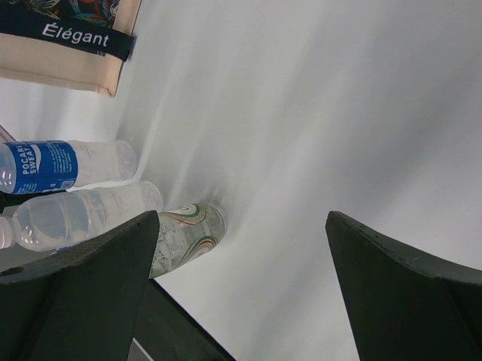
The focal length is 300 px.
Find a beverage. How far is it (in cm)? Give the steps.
Location: (191, 229)
Edges: (168, 211), (192, 259)
Size in pixels = √((192 - 168)² + (259 - 211)²) = 54 px
Actual size ≈ 6.0 cm
Depth = focal length · actual size / size in pixels = 300 · 6.0 / 54 = 33.3 cm
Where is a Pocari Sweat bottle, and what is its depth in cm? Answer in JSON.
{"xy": [34, 167], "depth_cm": 33.6}
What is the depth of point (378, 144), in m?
0.28
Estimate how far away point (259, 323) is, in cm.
37.7
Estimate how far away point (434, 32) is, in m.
0.25
